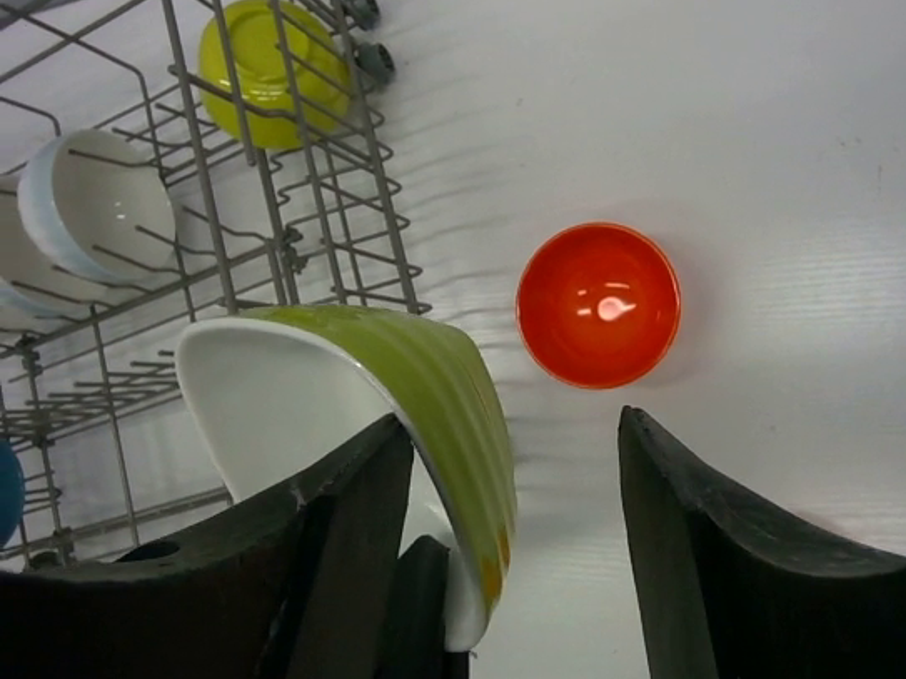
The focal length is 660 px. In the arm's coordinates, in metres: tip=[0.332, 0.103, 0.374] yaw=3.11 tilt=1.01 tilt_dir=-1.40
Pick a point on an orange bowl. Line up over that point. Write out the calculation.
Orange bowl: pixel (598, 302)
Where the gripper would land: (679, 409)
Gap right in the picture ≈ -0.052 m
Gap up in the picture ≈ 0.077 m
Picture right, in the arm's axes = (cos(yaw), sin(yaw)) = (cos(3.11), sin(3.11)) = (-1.000, 0.032)
Picture up, in the arm's axes = (-sin(yaw), cos(yaw)) = (-0.032, -1.000)
Move = gap right · picture right + gap up · picture up = -0.052 · (-1.000, 0.032) + 0.077 · (-0.032, -1.000) = (0.050, -0.079) m
Target = tip + move = (0.332, 0.103) + (0.050, -0.079) = (0.382, 0.024) m
Distance to move = √(0.050² + (-0.079)²) = 0.093 m
Already lined up (within 0.02 m)? 0.093 ≥ 0.02, so no
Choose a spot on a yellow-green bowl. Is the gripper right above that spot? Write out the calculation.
Yellow-green bowl: pixel (254, 39)
Where the gripper would land: (679, 409)
Gap right in the picture ≈ -0.269 m
Gap up in the picture ≈ 0.263 m
Picture right, in the arm's axes = (cos(yaw), sin(yaw)) = (cos(3.11), sin(3.11)) = (-1.000, 0.032)
Picture up, in the arm's axes = (-sin(yaw), cos(yaw)) = (-0.032, -1.000)
Move = gap right · picture right + gap up · picture up = -0.269 · (-1.000, 0.032) + 0.263 · (-0.032, -1.000) = (0.261, -0.272) m
Target = tip + move = (0.332, 0.103) + (0.261, -0.272) = (0.593, -0.169) m
Distance to move = √(0.261² + (-0.272)²) = 0.377 m
Lined up (within 0.02 m)? 0.377 ≥ 0.02, so no
